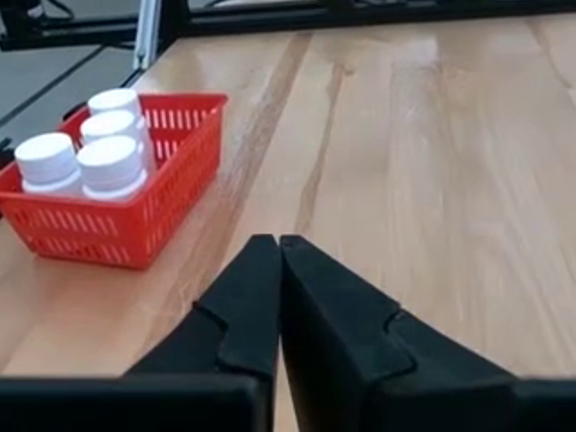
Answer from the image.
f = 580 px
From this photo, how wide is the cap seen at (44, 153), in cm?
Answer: 3.4 centimeters.
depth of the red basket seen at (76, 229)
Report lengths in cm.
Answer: 34.9 centimeters.
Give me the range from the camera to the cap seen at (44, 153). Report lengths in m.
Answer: 0.348 meters.
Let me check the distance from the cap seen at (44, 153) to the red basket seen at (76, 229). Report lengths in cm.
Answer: 4.9 centimeters.
